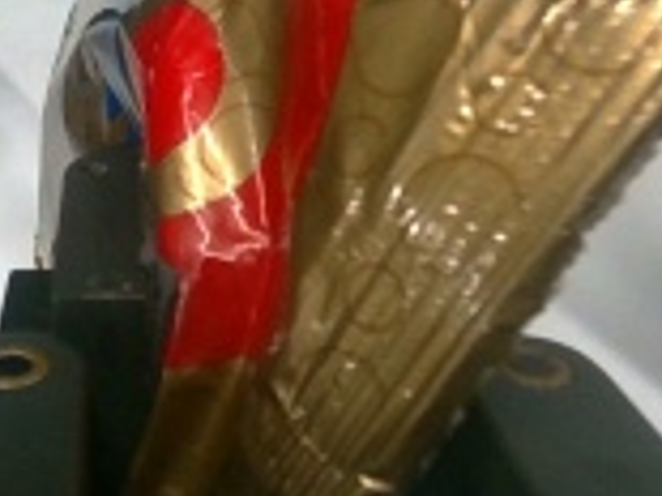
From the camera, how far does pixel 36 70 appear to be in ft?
1.02

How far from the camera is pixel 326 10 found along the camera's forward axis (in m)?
0.07

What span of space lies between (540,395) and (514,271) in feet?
0.06

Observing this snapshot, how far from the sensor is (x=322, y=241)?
6.9 cm

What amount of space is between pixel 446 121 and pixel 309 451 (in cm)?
2.5

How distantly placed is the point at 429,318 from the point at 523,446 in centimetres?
1.3

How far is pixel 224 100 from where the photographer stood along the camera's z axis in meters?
0.07

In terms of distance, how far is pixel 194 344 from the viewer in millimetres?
70

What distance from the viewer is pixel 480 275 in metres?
0.07

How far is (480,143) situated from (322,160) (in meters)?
0.01

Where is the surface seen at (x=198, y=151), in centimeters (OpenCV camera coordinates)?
(-1.0, -0.7, 7.0)

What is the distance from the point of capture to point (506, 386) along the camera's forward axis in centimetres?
8.0

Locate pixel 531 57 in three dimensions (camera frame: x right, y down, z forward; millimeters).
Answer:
(13, -13, 64)

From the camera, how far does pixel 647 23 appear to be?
63 mm

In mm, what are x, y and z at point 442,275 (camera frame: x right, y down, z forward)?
(7, 2, 66)

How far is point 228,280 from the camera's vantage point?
0.07 m
